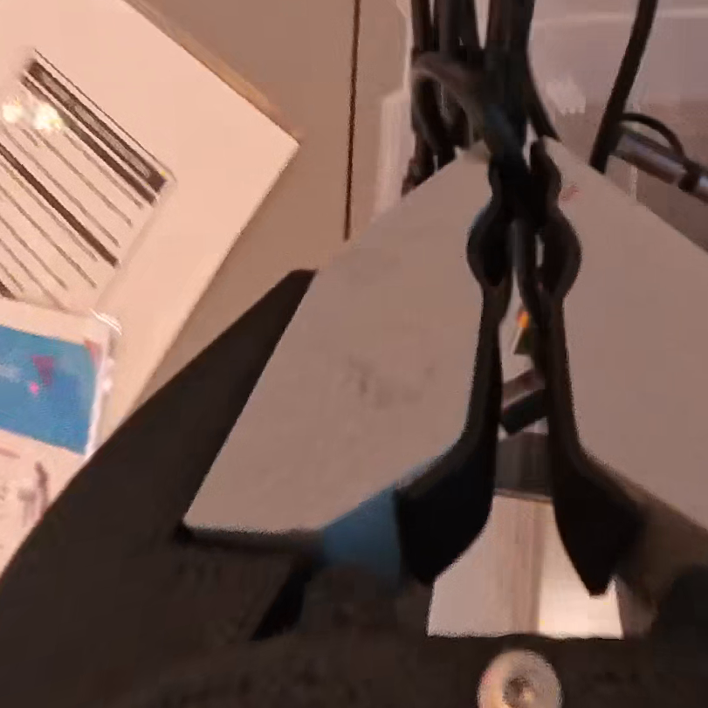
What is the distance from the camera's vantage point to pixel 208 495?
77 mm

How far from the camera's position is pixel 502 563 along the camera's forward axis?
0.293 m

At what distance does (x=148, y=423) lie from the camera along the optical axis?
0.085 m

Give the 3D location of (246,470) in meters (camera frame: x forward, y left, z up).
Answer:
(0.078, 0.009, -0.010)

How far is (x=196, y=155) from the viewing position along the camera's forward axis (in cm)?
35.6

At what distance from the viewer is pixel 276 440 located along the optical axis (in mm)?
80

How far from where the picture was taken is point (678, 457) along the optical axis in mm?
69

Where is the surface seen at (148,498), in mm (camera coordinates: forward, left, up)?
(78, 18, -12)

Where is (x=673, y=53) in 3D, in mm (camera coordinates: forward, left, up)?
(198, -102, 96)

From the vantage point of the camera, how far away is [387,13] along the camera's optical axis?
298 millimetres

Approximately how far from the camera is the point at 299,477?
0.251ft

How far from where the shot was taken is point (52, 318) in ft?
1.338
